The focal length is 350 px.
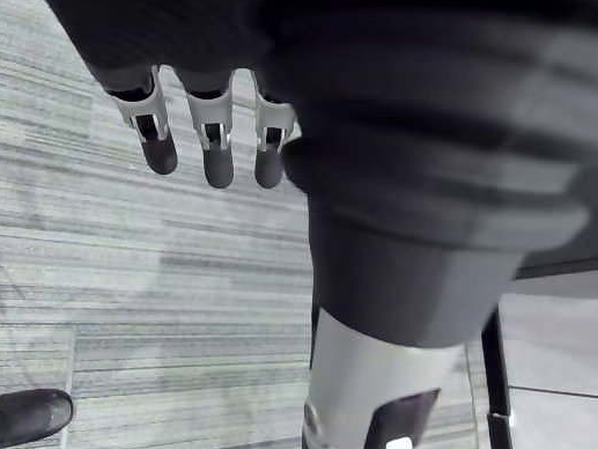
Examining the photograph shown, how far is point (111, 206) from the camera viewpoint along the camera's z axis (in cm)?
61.0

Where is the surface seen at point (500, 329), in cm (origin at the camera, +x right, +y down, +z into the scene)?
(58.9, 30.7, 104.1)

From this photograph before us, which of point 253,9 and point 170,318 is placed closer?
point 253,9

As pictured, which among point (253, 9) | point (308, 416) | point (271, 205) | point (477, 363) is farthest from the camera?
point (477, 363)

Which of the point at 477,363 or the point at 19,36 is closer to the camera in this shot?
the point at 19,36

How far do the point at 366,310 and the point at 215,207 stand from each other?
66.7 centimetres

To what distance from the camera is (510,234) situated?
6.5 centimetres

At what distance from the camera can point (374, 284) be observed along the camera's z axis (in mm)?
72

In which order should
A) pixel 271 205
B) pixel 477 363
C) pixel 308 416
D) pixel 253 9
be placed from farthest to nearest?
pixel 477 363
pixel 271 205
pixel 308 416
pixel 253 9

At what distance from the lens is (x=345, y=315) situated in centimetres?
7.9

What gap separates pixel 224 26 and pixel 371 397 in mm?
90

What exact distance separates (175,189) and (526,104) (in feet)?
2.25

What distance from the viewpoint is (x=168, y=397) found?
0.60 metres

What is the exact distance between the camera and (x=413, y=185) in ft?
0.20

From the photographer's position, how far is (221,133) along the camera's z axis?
16.6 cm

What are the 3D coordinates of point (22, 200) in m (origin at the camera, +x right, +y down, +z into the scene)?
(-0.444, -0.038, 0.542)

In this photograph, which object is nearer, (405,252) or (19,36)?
(405,252)

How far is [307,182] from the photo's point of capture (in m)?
0.07

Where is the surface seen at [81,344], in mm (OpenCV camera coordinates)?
(-352, 194, 547)

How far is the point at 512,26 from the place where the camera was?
49 millimetres

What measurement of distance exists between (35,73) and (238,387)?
674 millimetres

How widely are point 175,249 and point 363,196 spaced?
643mm

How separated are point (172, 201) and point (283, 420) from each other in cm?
49.4
